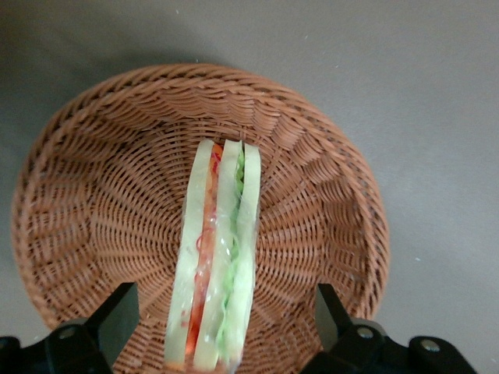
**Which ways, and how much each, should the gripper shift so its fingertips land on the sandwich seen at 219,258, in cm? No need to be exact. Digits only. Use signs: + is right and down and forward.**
(-1, 0, 3)

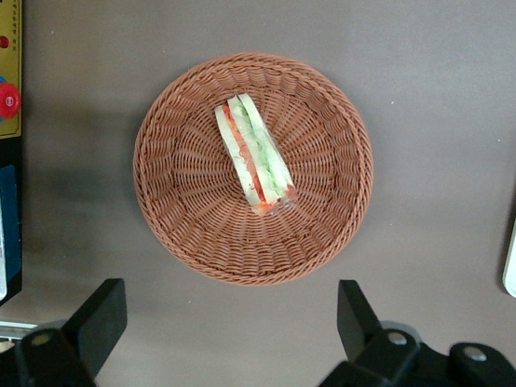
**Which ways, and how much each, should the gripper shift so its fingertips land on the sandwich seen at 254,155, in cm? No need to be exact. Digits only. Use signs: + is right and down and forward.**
(1, -3, 25)

